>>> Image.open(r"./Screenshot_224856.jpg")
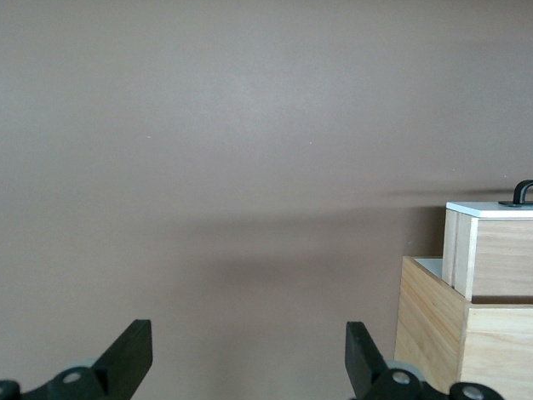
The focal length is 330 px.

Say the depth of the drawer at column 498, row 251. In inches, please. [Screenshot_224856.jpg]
16.9 inches
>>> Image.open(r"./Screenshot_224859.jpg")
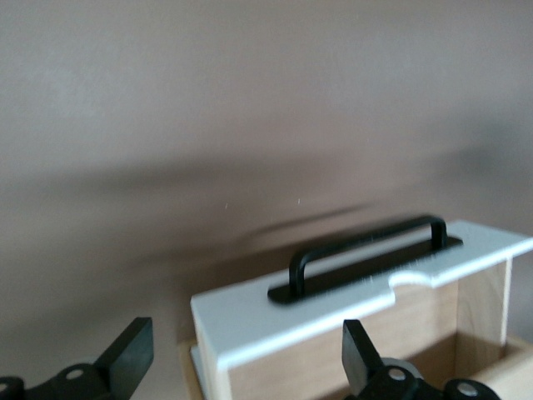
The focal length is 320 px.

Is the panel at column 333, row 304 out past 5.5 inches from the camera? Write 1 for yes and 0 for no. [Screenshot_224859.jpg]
1
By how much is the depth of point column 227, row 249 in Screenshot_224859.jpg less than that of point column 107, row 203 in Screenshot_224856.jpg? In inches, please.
8.1 inches
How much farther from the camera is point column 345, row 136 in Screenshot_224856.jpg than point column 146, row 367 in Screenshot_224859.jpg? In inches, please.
17.0 inches
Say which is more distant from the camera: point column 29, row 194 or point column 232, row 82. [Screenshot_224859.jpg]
Point column 232, row 82
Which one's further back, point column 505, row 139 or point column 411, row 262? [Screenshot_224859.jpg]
Point column 505, row 139
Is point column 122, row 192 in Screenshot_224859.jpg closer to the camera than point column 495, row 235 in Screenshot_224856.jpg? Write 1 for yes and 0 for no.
1
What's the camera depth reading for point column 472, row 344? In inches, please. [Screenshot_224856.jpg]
16.7 inches
